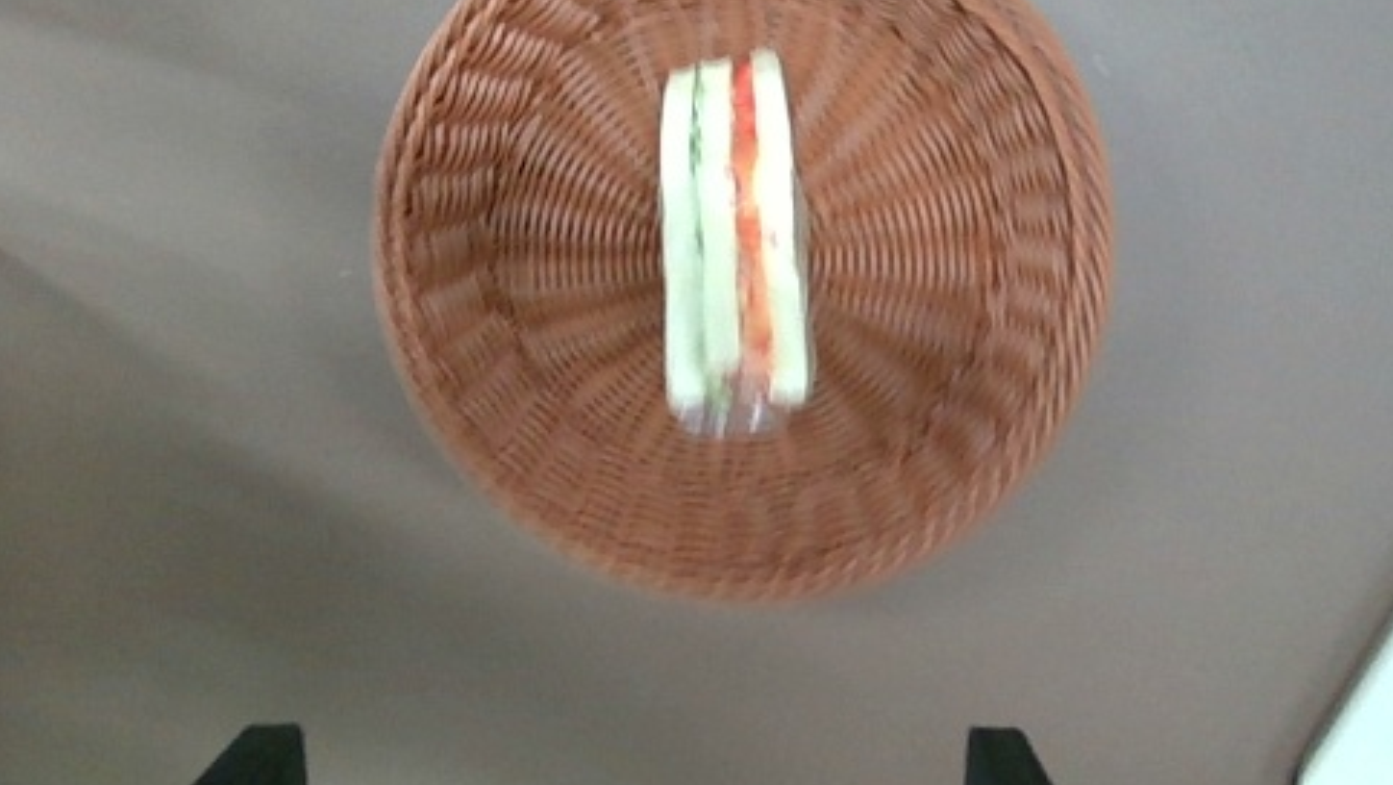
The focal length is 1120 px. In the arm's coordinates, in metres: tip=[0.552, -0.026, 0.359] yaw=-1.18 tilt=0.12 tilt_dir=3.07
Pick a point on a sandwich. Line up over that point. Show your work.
Sandwich: at (733, 272)
Spot straight below the gripper: (725, 354)
Gap right in the picture ≈ 0.003 m
Gap up in the picture ≈ 0.025 m
Picture right, in the arm's axes = (cos(yaw), sin(yaw)) = (cos(-1.18), sin(-1.18)) = (0.381, -0.925)
Picture up, in the arm's axes = (-sin(yaw), cos(yaw)) = (0.925, 0.381)
Move = gap right · picture right + gap up · picture up = 0.003 · (0.381, -0.925) + 0.025 · (0.925, 0.381) = (0.024, 0.007) m
Goal = tip + move = (0.552, -0.026) + (0.024, 0.007) = (0.576, -0.019) m
Length of the move = √(0.024² + 0.007²) = 0.025 m
Already lined up (within 0.02 m)? 0.025 ≥ 0.02, so no
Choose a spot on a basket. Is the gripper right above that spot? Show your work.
Basket: at (491, 414)
Spot straight below the gripper: (725, 354)
Gap right in the picture ≈ -0.108 m
Gap up in the picture ≈ -0.051 m
Picture right, in the arm's axes = (cos(yaw), sin(yaw)) = (cos(-1.18), sin(-1.18)) = (0.381, -0.925)
Picture up, in the arm's axes = (-sin(yaw), cos(yaw)) = (0.925, 0.381)
Move = gap right · picture right + gap up · picture up = -0.108 · (0.381, -0.925) + (-0.051) · (0.925, 0.381) = (-0.088, 0.080) m
Goal = tip + move = (0.552, -0.026) + (-0.088, 0.080) = (0.464, 0.054) m
Length of the move = √((-0.088)² + 0.080²) = 0.119 m
Lined up (within 0.02 m)? 0.119 ≥ 0.02, so no
